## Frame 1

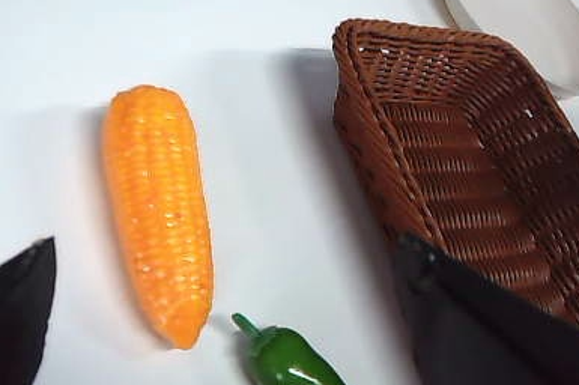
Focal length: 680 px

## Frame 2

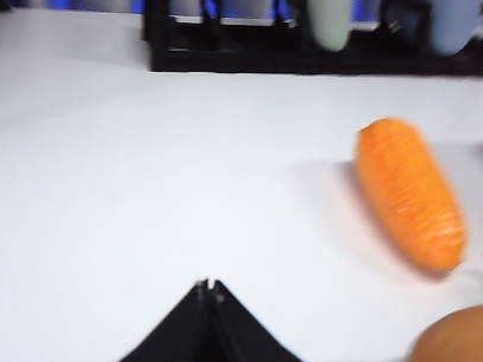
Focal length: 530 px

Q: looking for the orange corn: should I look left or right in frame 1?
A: left
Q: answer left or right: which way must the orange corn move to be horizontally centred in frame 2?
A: left
